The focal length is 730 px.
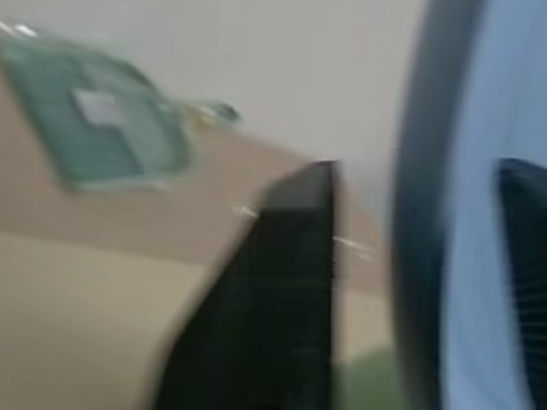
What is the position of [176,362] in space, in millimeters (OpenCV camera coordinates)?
(-9, 15, 71)

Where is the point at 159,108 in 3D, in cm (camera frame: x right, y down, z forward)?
(-9.1, -7.9, 59.8)

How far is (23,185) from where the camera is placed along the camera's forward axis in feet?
1.517

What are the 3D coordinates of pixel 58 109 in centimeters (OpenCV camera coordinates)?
(-15.0, -6.8, 52.6)

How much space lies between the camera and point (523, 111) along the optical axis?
0.114 metres

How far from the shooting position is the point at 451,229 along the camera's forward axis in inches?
3.61

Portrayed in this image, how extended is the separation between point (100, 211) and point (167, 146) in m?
0.094

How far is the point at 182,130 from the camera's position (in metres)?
0.596

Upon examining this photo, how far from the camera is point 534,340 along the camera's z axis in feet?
0.261

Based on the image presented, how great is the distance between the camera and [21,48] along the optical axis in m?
0.545

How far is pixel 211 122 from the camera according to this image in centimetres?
63.2

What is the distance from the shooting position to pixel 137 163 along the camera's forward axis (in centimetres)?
54.1

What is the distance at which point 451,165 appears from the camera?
0.089 meters
